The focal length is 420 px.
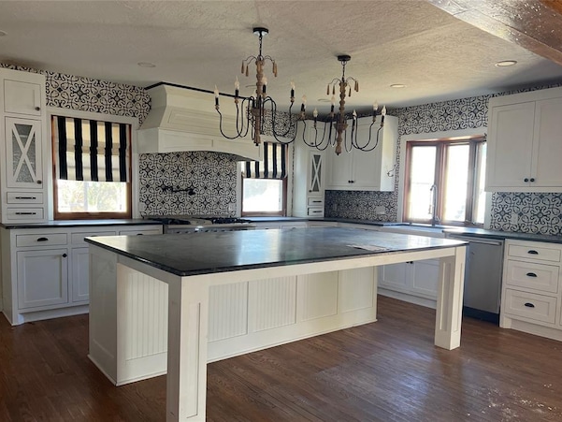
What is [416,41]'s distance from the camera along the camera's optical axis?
3.17 m

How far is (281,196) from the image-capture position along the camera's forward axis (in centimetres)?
644

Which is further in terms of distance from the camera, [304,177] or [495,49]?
[304,177]

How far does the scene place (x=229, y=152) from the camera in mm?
5141

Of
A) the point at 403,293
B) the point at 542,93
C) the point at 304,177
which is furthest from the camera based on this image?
the point at 304,177

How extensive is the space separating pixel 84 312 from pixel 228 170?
98.0 inches

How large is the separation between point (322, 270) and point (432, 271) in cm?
268

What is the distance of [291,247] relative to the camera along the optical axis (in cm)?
284

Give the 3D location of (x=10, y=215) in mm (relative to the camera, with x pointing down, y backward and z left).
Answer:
(44, -3943, 2550)

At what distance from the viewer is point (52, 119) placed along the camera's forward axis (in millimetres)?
4373

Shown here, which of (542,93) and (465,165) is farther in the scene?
(465,165)

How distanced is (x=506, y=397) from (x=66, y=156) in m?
4.48

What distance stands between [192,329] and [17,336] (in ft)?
7.70

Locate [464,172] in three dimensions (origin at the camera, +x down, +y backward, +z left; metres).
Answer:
(-0.47, -5.17, -2.25)

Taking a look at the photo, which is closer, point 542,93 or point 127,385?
point 127,385

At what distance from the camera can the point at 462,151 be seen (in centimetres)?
520

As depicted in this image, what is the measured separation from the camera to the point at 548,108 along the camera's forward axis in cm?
400

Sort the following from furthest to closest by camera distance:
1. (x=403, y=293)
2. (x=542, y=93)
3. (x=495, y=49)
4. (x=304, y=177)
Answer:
(x=304, y=177) → (x=403, y=293) → (x=542, y=93) → (x=495, y=49)

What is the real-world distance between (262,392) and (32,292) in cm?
250

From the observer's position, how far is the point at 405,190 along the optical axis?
5717 mm

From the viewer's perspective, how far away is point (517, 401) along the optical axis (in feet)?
8.61

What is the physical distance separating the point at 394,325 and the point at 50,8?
3817 mm

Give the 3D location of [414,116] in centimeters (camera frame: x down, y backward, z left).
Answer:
(-125, -556, -177)
